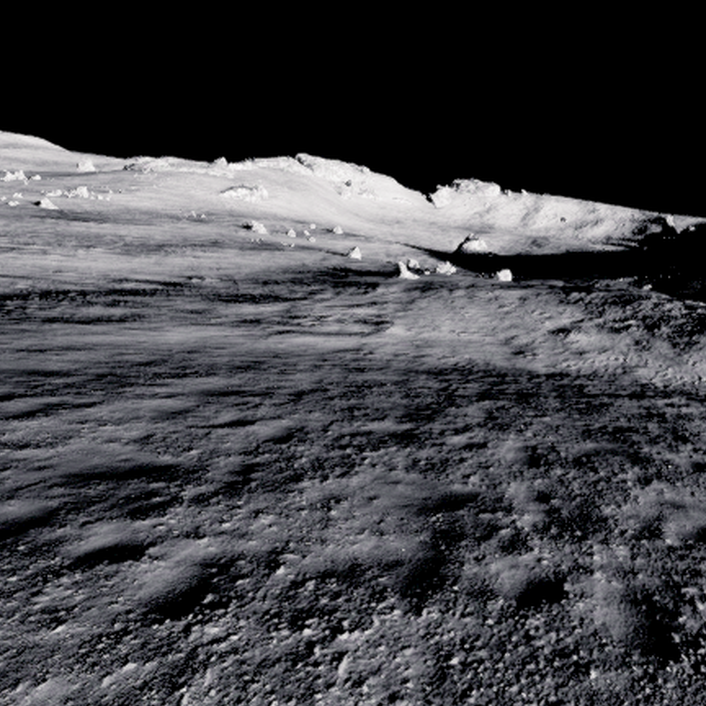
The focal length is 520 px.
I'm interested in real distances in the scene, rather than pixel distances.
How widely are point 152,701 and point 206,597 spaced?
3.55 feet

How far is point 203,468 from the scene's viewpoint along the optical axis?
7455 mm

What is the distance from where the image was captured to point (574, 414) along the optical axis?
11692 millimetres

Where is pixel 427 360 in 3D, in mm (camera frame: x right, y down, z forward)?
(2493, 215, 16966)

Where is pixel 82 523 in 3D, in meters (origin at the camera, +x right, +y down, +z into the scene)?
(-2.76, 1.75, 5.84)

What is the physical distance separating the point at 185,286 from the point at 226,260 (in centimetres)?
1356

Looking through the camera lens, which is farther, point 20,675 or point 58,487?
point 58,487

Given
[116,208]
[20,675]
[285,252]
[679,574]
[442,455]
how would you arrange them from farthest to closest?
[116,208] → [285,252] → [442,455] → [679,574] → [20,675]

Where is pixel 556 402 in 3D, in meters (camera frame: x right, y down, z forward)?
(5.12, 1.23, 12.70)

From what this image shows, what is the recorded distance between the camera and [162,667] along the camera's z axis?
3998 millimetres

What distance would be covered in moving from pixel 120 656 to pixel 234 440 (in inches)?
179

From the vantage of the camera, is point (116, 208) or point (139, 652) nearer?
point (139, 652)

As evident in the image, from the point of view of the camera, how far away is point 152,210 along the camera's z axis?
3045 inches

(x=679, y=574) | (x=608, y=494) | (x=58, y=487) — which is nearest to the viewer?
(x=679, y=574)

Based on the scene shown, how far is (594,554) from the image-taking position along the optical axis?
19.1 ft

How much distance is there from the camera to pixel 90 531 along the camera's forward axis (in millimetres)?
5695

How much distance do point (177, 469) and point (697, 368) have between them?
1867 cm

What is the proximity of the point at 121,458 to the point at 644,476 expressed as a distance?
7.95 meters

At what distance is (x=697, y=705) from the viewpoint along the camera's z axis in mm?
3817

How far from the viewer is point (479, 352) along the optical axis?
62.3 feet

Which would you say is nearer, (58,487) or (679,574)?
(679,574)

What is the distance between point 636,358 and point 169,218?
65819 millimetres

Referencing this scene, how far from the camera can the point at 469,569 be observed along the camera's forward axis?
544 cm
